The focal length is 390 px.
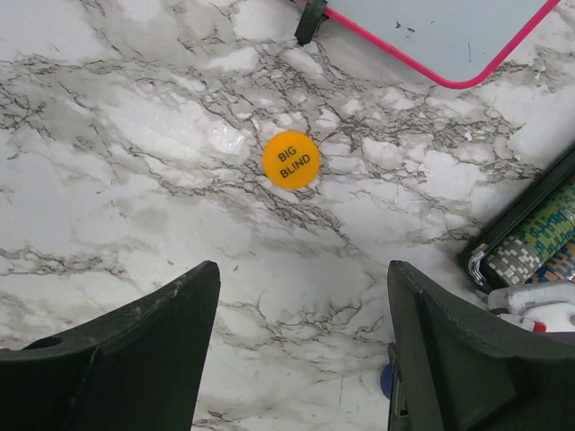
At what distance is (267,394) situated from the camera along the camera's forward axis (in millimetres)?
365

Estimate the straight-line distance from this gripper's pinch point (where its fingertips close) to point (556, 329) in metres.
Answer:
0.138

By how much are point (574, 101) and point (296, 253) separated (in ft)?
0.986

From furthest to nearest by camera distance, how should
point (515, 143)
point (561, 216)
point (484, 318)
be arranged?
point (515, 143) → point (561, 216) → point (484, 318)

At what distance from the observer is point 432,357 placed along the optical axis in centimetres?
9.0

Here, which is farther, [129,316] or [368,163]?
[368,163]

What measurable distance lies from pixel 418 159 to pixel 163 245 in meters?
0.236

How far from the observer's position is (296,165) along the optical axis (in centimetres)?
33.3

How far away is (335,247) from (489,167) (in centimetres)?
16.3

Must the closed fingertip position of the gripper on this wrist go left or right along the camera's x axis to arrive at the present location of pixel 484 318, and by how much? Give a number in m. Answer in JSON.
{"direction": "right", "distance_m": 0.039}

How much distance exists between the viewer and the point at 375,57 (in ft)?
1.077

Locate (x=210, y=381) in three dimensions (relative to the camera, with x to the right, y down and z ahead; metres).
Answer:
(-0.069, 0.151, 0.360)

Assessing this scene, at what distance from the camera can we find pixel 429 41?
0.275 meters

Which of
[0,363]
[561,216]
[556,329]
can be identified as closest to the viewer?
[0,363]

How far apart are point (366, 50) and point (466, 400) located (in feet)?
1.029

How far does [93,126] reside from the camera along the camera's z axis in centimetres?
32.4

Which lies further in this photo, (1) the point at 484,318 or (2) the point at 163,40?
(2) the point at 163,40

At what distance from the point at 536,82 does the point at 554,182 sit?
3.84 inches

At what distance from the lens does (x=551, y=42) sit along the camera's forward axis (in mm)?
336

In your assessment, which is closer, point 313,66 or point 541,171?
point 313,66

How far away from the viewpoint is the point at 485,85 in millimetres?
337

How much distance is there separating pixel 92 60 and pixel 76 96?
0.100 ft

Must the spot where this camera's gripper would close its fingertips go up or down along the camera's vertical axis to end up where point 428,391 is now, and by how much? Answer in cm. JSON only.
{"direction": "down", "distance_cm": 2.4}

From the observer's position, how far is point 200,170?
1.093ft

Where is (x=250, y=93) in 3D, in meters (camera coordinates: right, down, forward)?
(-0.030, -0.101, 0.327)

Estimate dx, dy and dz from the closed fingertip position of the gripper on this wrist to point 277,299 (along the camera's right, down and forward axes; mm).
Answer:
(-16, 55, 204)

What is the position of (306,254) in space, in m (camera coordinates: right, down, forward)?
(0.018, 0.035, 0.349)
